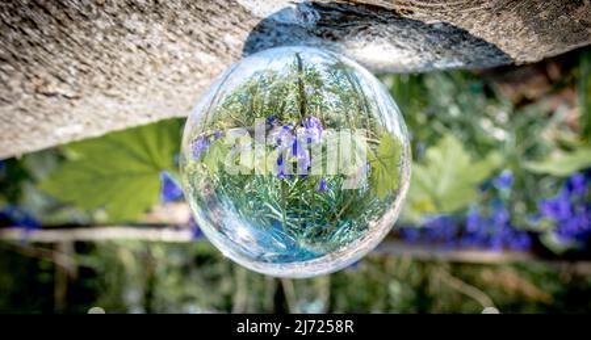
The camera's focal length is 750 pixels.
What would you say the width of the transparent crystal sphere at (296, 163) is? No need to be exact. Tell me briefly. Around 80 millimetres across.
